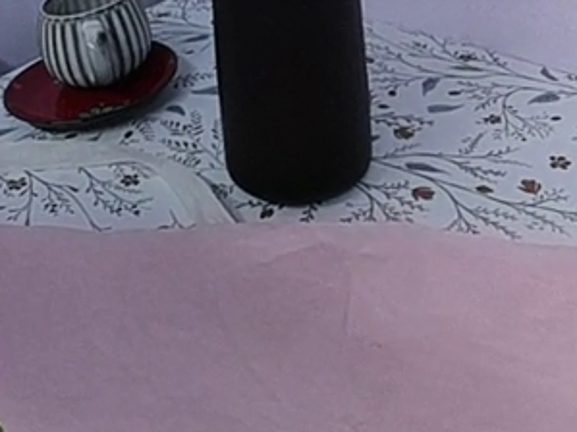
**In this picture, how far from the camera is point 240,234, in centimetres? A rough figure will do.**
Approximately 39 centimetres.

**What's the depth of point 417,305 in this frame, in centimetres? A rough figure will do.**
Approximately 34 centimetres.

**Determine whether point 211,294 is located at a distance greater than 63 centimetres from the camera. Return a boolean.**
False

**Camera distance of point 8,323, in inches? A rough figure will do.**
Approximately 14 inches.

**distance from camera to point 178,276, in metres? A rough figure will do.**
Approximately 0.37 metres.

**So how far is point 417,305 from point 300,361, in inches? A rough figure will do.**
Approximately 3 inches.

